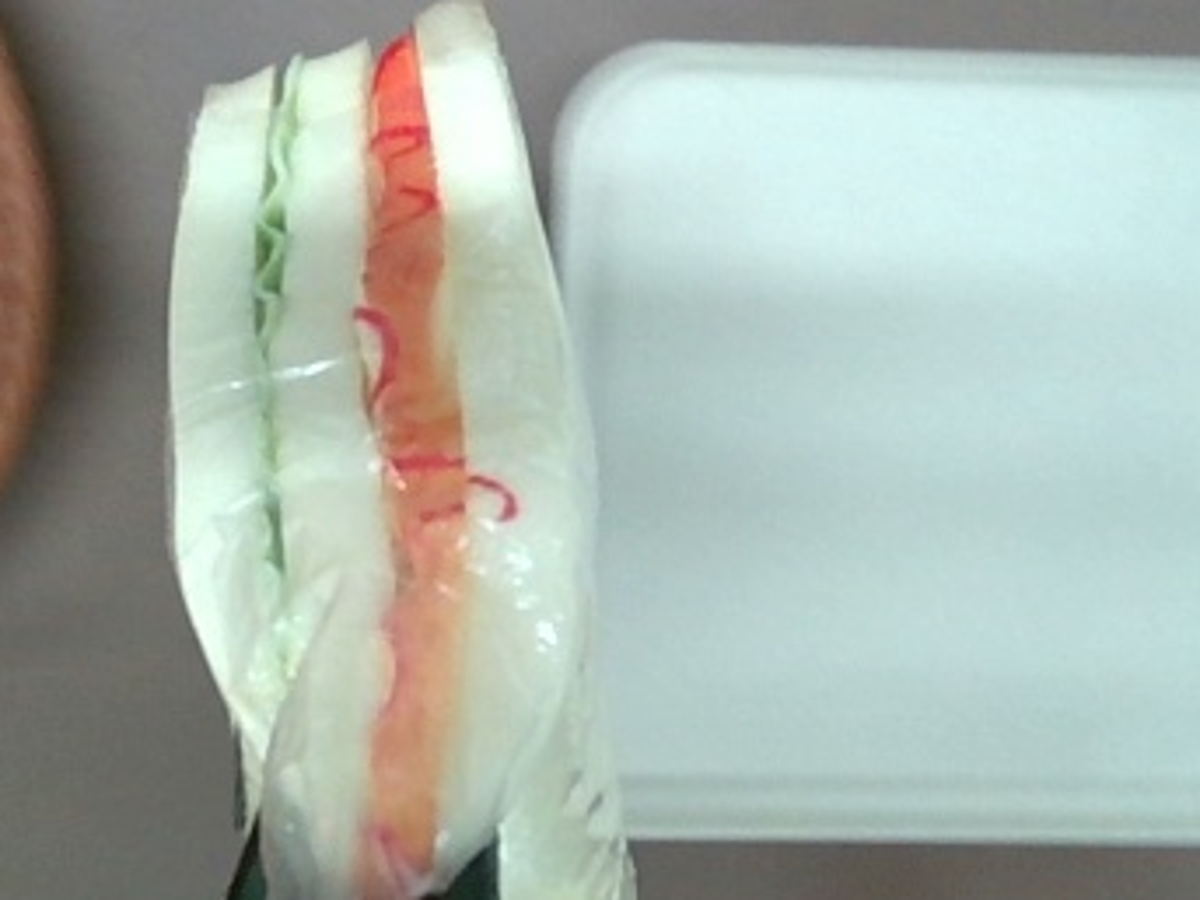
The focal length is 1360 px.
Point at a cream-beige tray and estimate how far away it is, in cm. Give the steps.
Location: (1075, 464)
Opposite edges: (1070, 841), (1082, 57)
Span in the image = sqrt((1082 - 1070)^2 + (841 - 57)^2) = 784 px
Physical span: about 27.3 cm
Distance from the camera = focal length * physical span / span in the image = 1360 * 27.3 / 784 = 47.4 cm
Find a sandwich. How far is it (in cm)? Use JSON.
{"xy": [379, 432], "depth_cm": 15.9}
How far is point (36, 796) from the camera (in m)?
0.475
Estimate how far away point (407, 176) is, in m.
0.178
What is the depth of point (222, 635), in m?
0.155
